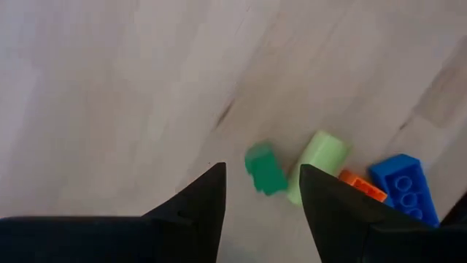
The pale green smooth-sided plastic block located at [326, 152] has a depth from the camera of nineteen centimetres.
The width across the small green studded plastic brick located at [263, 167] works out to two centimetres.
